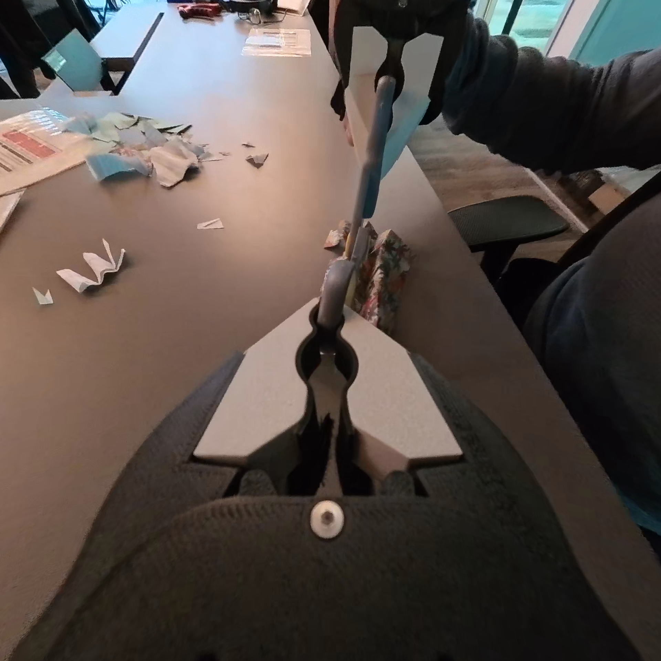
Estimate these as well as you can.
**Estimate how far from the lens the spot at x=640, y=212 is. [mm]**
~265 mm

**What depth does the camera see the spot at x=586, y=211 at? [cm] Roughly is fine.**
~167 cm

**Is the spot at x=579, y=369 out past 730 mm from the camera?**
no

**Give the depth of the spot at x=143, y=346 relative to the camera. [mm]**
~240 mm

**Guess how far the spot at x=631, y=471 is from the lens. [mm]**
~266 mm

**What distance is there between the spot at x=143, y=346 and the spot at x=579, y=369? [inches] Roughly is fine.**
~17 in

